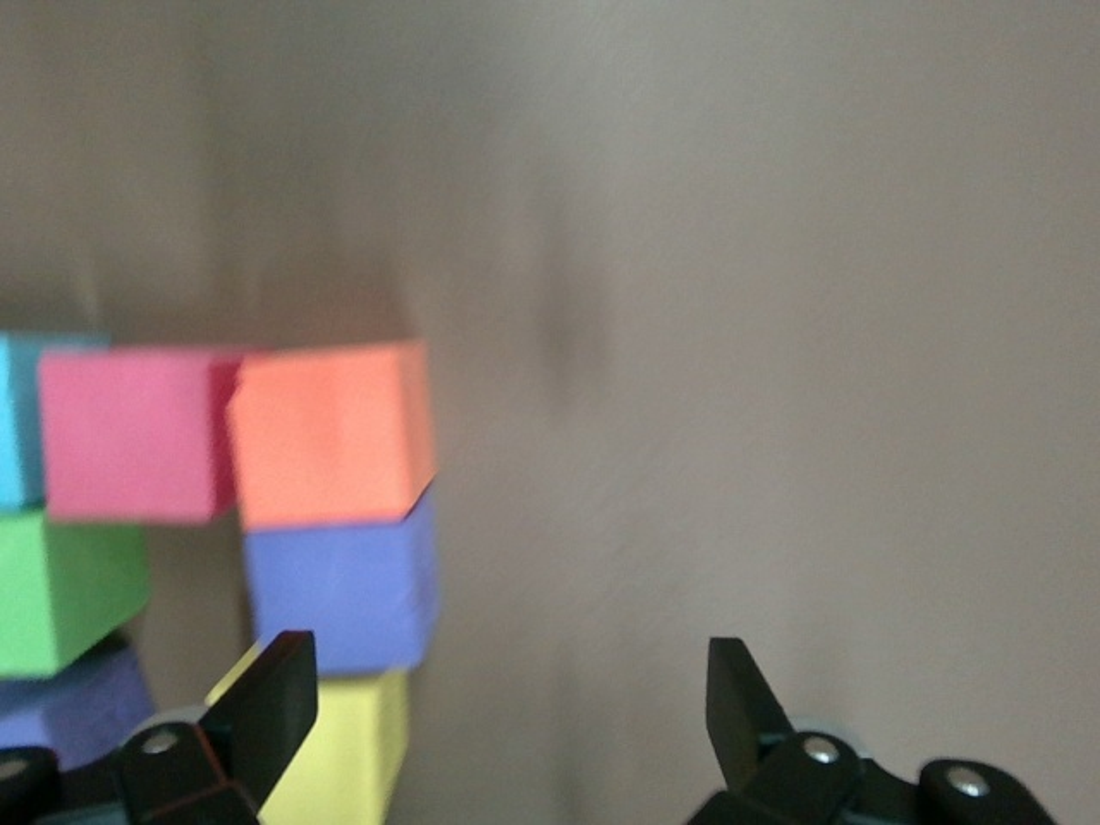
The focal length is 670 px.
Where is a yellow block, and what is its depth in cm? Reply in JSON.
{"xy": [341, 777], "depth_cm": 24.4}
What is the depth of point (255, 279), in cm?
28.7
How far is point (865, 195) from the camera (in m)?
0.29
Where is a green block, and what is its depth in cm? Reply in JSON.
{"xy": [74, 580], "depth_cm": 25.4}
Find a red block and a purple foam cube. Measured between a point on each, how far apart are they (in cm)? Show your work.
Red block: at (134, 442), depth ≈ 23.4 cm
Purple foam cube: at (356, 585), depth ≈ 24.6 cm
Offset in the image plane ≈ 9.2 cm
Depth offset = 24.6 - 23.4 = 1.2 cm
Distance = √(offset in the image plane² + depth offset²) = √(9.2² + 1.2²) = 9.3 cm
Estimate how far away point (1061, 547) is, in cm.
31.7
